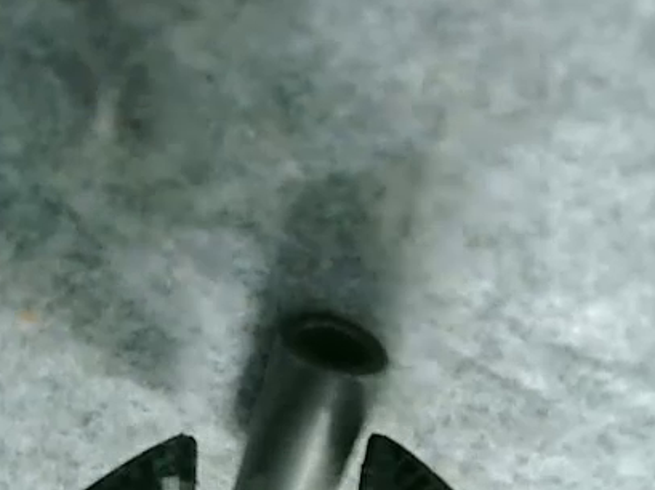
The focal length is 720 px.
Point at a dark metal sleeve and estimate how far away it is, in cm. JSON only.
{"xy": [305, 421], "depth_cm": 10.5}
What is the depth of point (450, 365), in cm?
11.9
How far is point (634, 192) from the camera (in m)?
0.103
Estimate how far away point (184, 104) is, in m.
0.103
